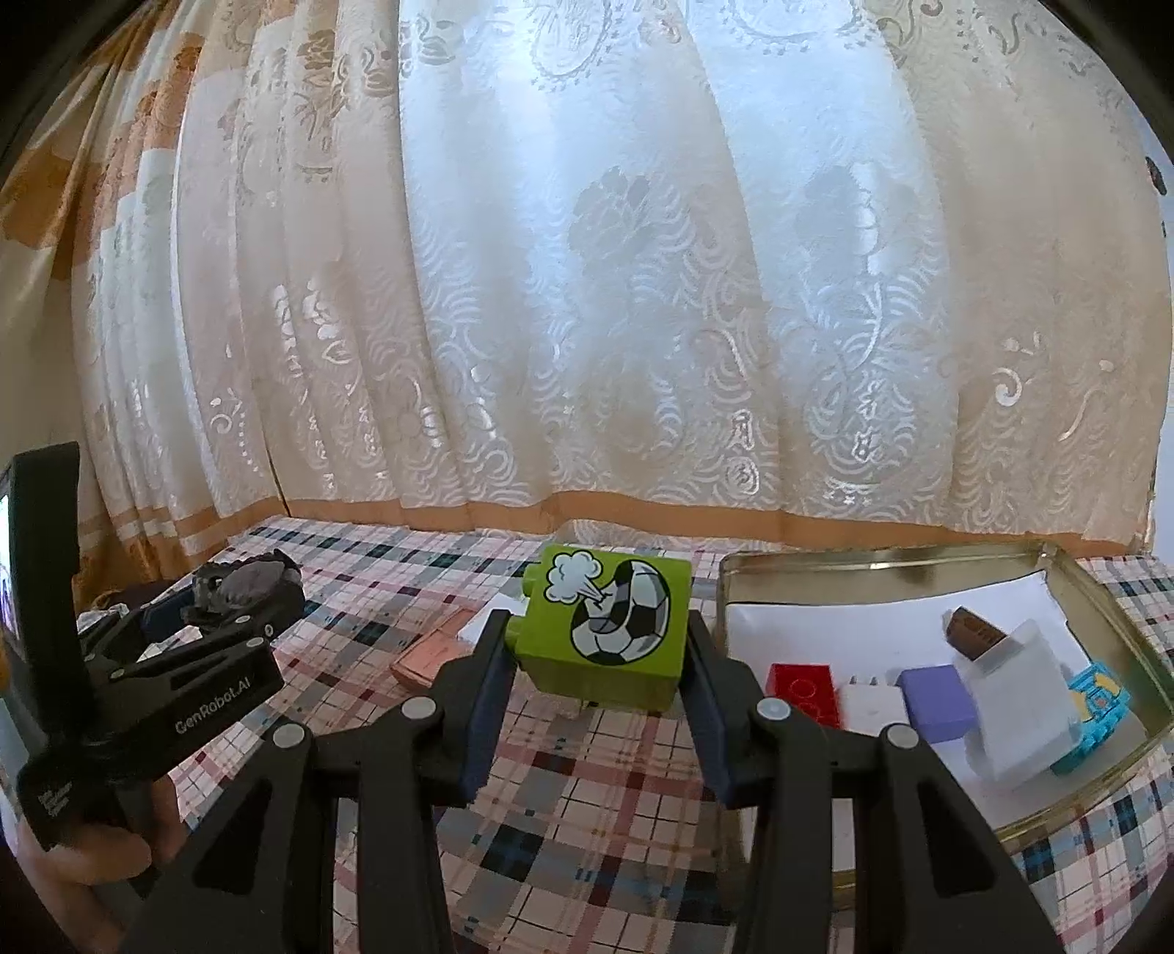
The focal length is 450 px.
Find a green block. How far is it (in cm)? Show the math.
Pixel: (608, 624)
Edge pixels: (522, 615), (686, 639)
Apparent size = √((686 − 522)² + (639 − 615)²) = 166 px
Actual size ≈ 3.8 cm
Distance from the camera = focal length × actual size / apparent size = 450 × 3.8 / 166 = 10.3 cm
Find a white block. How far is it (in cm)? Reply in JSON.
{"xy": [872, 705], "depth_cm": 16.7}
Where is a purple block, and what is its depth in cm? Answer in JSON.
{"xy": [935, 698], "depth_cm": 16.0}
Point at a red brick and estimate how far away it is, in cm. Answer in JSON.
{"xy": [803, 687], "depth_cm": 18.5}
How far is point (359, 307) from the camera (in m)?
0.346
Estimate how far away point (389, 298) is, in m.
0.333
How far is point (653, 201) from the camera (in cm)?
25.1
